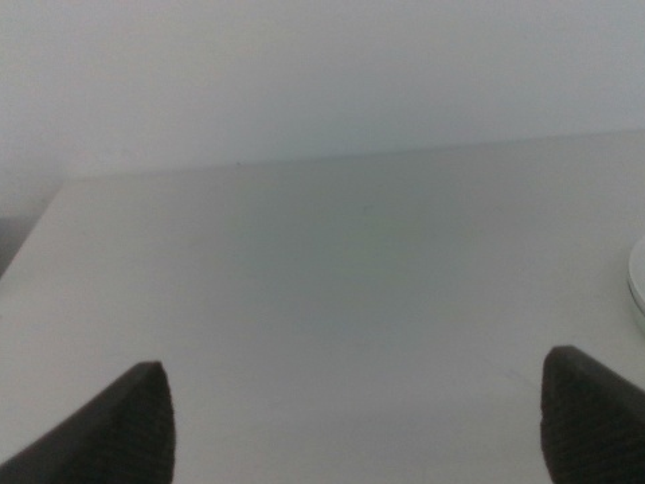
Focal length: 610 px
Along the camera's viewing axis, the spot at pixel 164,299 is 44 cm out.
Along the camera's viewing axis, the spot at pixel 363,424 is 32 cm out.
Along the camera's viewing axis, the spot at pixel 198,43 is 58 cm out.
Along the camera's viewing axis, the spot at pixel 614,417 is 9 cm out.
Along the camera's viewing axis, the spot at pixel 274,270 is 47 cm out.
